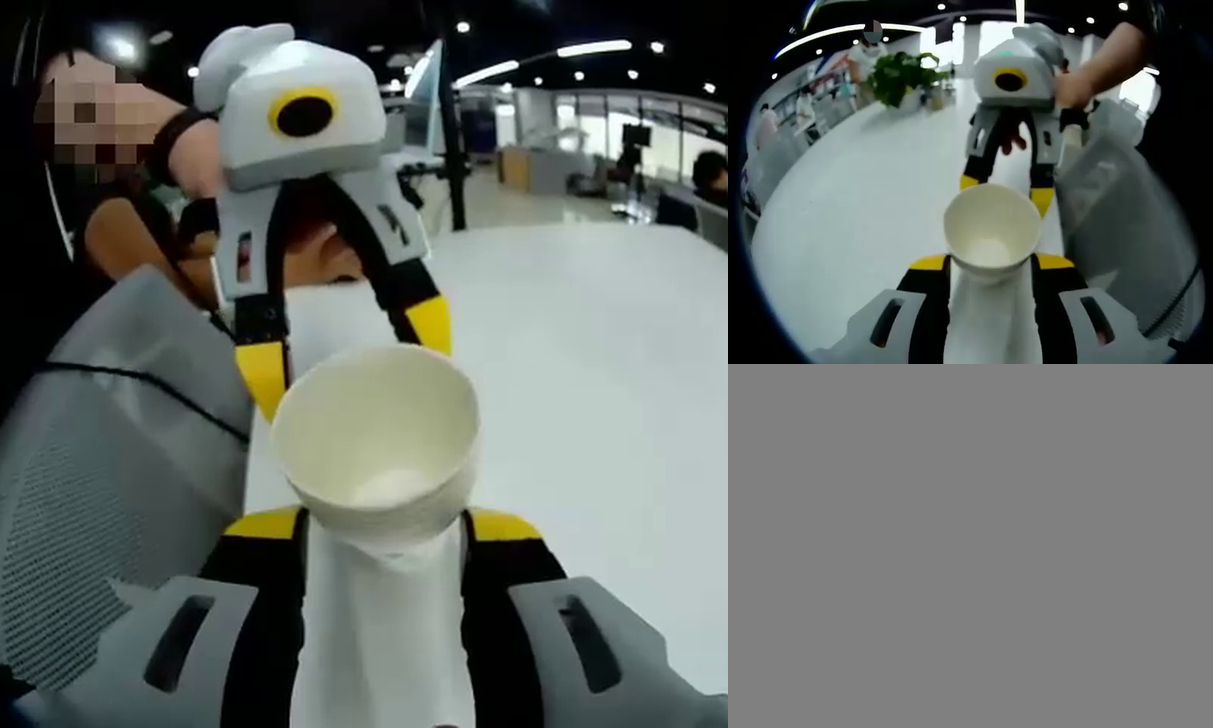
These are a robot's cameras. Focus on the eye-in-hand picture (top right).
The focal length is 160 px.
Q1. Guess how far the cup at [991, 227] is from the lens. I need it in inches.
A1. Roughly 6.0 inches from the viewpoint.

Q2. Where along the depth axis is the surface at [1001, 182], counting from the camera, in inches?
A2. Looks like 12.3 inches.

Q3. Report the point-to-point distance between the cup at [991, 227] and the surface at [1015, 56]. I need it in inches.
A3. Straight line: 6.0 inches.

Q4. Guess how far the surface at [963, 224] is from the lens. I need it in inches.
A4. 5.4 inches or so.

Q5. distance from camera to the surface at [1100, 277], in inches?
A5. Estimated at 6.4 inches.

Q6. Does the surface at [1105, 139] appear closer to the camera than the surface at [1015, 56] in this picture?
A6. No

